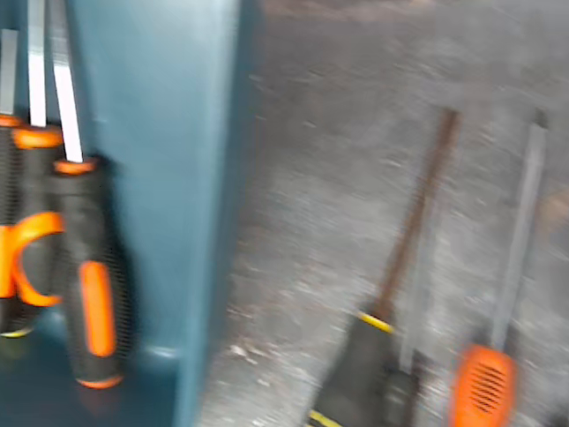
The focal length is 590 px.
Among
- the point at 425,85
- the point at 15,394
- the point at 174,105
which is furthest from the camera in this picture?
the point at 425,85

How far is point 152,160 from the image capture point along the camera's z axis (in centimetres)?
25.2

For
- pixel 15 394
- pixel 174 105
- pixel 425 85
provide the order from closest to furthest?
pixel 174 105, pixel 15 394, pixel 425 85

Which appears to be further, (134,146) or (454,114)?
(454,114)

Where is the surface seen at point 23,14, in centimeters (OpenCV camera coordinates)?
(-11.5, -8.1, 24.5)

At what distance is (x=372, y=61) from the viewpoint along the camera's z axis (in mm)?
297

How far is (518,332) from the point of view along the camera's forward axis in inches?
10.51

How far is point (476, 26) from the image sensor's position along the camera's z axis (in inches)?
11.48

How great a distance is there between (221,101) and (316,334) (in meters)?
0.143

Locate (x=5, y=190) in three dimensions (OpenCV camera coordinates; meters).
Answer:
(-0.125, -0.010, 0.254)

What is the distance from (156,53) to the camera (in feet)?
0.778

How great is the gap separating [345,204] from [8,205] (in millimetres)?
156

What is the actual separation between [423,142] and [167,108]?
0.402 ft

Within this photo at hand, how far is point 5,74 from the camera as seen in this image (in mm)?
248

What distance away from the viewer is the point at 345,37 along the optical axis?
0.302m

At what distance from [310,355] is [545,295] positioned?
10.4cm

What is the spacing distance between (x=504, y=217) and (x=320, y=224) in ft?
0.267

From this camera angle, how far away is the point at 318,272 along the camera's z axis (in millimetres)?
285

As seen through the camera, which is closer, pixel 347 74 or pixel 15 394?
pixel 15 394

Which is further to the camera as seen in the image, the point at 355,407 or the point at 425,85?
the point at 425,85

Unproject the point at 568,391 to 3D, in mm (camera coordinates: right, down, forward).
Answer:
(115, 67, 260)

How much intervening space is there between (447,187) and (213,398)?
143 millimetres

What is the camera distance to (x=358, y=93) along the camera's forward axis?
296 millimetres
